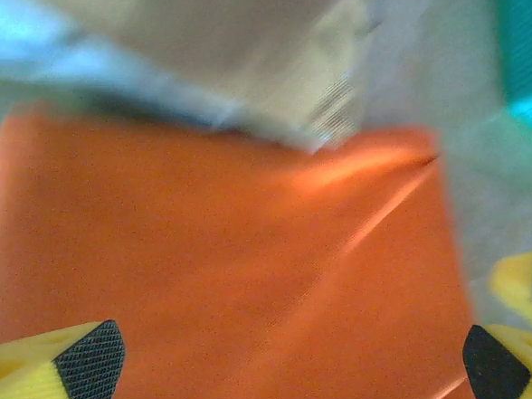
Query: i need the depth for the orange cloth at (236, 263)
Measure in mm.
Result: 218 millimeters.
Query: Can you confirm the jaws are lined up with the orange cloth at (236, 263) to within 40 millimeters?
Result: No.
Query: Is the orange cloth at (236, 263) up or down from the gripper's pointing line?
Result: Down.
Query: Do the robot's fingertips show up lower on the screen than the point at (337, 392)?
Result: No.
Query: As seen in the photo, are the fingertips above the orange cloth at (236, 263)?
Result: No.
